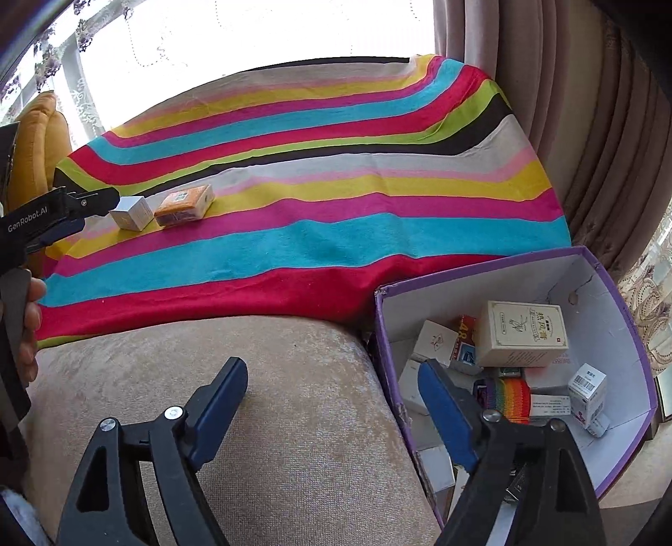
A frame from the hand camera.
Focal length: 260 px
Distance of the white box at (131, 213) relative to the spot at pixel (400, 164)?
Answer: 391 millimetres
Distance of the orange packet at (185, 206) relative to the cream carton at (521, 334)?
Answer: 389 millimetres
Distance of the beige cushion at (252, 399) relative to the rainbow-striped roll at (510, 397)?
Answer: 227 millimetres
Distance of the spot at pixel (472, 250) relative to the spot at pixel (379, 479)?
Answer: 202 millimetres
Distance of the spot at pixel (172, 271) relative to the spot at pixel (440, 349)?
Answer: 288 millimetres
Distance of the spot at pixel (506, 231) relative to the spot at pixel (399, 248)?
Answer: 139 millimetres
